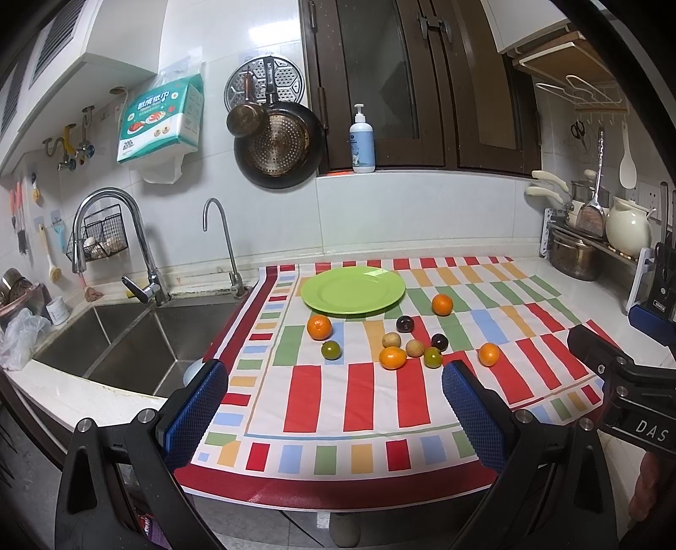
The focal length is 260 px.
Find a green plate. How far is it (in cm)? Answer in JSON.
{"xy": [360, 289], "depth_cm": 56.2}
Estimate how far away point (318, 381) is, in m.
0.335
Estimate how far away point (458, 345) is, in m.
0.363
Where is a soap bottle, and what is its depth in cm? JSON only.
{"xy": [362, 151], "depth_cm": 58.2}
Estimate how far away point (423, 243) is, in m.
0.674
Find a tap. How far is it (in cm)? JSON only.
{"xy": [156, 287], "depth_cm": 61.3}
